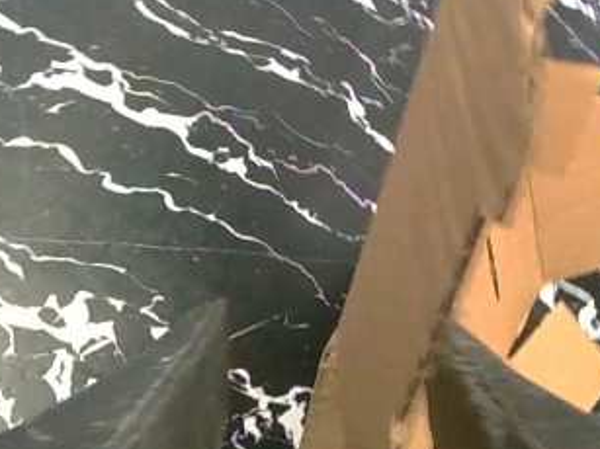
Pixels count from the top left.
Q1. Tell me by how much the spot at (579, 358) is farther from the camera than the spot at (126, 207). Give it in centimetres. No need to be exact. Spell it out.
A1. six centimetres

Q2. Looking at this photo, what's the depth of the spot at (300, 393) in centimetres? No need to be exact. Spell it out.
A2. twenty-eight centimetres

Q3. Which sits closer to the camera, the spot at (159, 20) or the spot at (225, 289), in this frame?
A3. the spot at (225, 289)

Q4. Work out how far the spot at (77, 157) is from the camera's viewpoint. Give it in centimetres. No need to be exact. Spell it out.
A4. twenty-nine centimetres

Q5. Find the distance between the spot at (163, 90) and the camera. Give it in centimetres. No need to be exact. Spell it out.
A5. thirty-two centimetres

